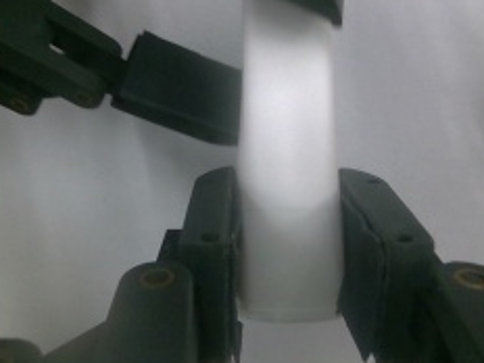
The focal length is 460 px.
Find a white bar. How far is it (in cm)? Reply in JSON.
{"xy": [286, 167], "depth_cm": 8.0}
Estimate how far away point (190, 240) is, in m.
0.067
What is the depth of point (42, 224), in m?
0.176
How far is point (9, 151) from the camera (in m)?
0.185
